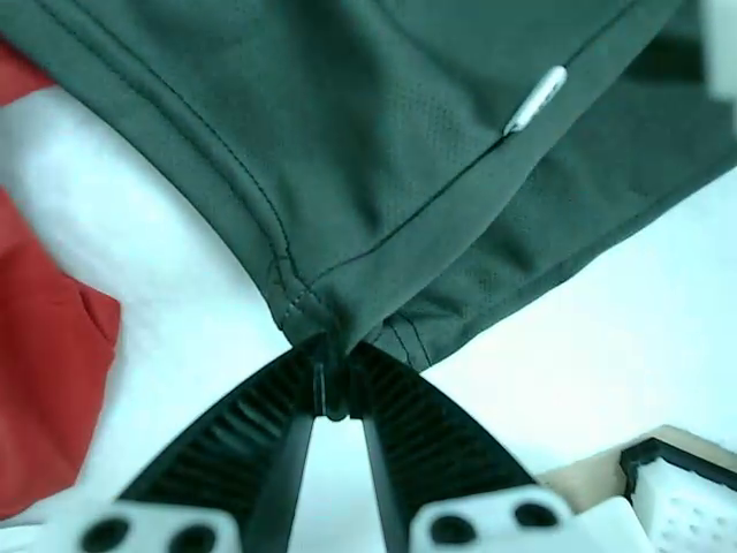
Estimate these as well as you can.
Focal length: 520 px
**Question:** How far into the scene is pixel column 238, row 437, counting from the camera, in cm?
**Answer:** 9.5

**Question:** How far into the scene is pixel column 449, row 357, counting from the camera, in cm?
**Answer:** 19.2

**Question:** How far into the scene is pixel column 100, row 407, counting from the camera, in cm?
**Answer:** 19.2

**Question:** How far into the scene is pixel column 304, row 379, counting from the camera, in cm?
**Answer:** 11.4

